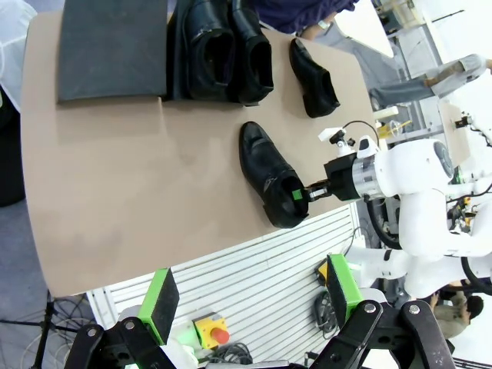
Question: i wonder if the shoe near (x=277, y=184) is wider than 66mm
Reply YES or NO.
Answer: YES

